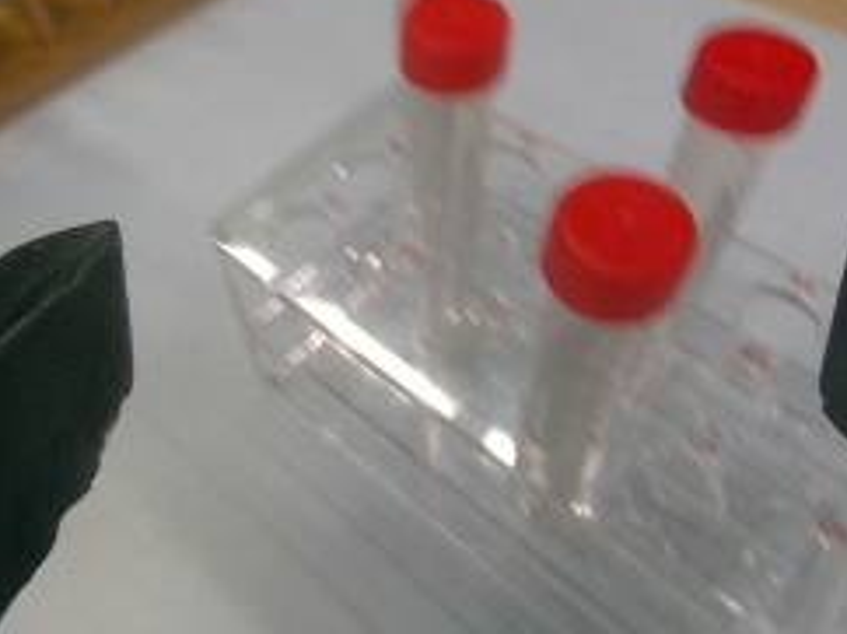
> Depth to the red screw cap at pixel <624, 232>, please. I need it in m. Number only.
0.105
